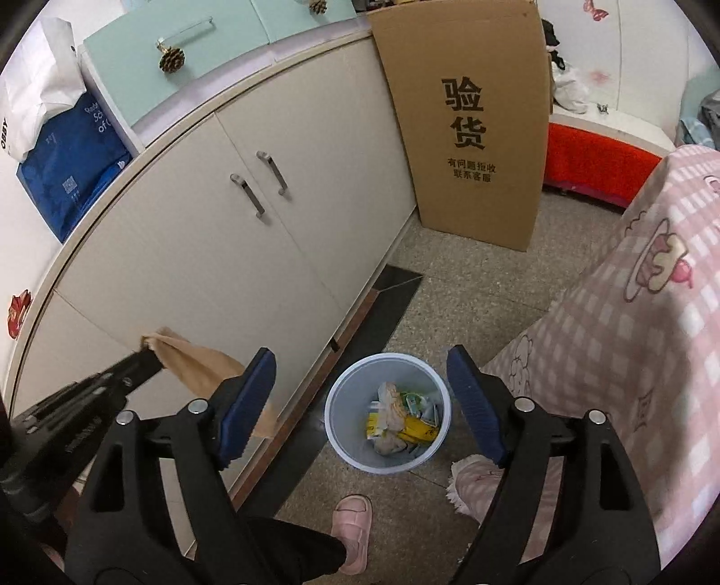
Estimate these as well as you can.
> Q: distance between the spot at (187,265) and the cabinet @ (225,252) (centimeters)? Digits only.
7.8
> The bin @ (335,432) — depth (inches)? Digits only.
19.7
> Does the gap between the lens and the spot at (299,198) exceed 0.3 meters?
Yes
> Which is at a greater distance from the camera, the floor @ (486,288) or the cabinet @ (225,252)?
floor
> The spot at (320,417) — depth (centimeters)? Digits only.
76.1
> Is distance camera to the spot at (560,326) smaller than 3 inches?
No
